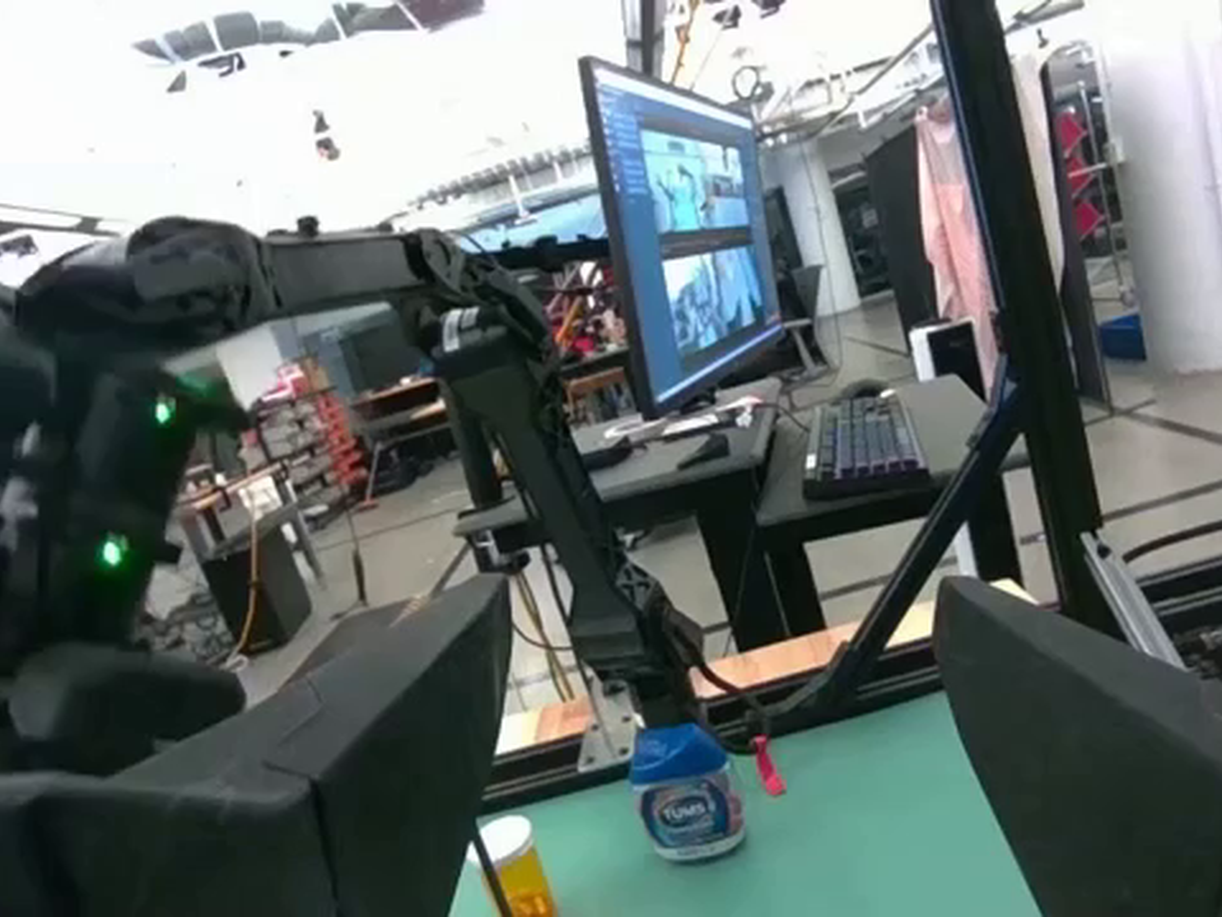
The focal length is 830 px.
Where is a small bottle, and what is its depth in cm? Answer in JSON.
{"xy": [686, 793], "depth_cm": 56.4}
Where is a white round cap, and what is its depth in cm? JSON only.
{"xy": [505, 831], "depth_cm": 56.4}
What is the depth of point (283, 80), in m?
4.069
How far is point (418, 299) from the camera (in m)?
0.515
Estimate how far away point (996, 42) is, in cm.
57.6
